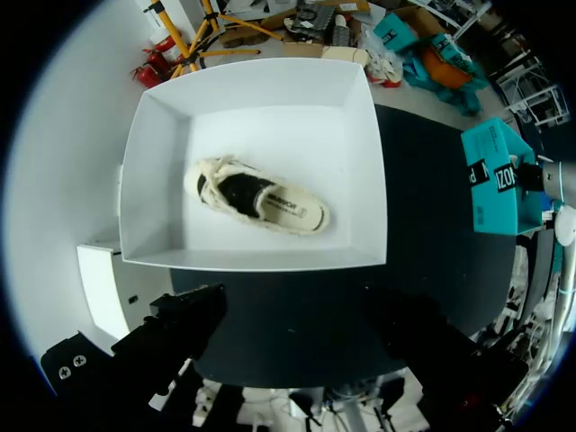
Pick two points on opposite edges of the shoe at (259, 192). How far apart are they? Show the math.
Physical span ≈ 7.7 cm
Endpoints: (246, 222), (267, 175)
Span in pixels = √((267 - 246)² + (222 - 175)²) = 51 px
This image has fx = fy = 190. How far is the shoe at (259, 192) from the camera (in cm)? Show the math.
Depth = focal length × physical span / span in pixels = 190 × 7.7 / 51 = 28.7 cm
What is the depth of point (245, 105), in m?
0.33
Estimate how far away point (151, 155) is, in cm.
26.7
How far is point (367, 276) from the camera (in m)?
0.35
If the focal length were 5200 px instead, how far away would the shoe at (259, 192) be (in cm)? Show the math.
Depth = focal length × physical span / span in pixels = 5200 × 7.7 / 51 = 785.1 cm
